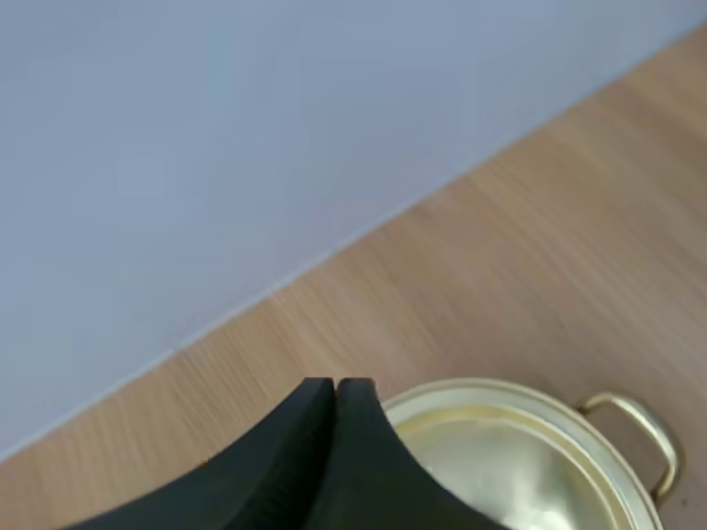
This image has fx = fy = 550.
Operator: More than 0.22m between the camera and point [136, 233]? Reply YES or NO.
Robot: YES
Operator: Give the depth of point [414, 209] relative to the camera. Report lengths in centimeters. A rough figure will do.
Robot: Estimated at 43cm.
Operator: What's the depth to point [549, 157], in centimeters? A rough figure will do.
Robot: 42cm from the camera.
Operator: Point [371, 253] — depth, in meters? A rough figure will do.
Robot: That's 0.42m.
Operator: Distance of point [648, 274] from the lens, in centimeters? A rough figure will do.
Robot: Its depth is about 36cm.
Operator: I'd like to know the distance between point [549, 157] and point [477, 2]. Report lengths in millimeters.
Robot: Around 154mm, point to point.
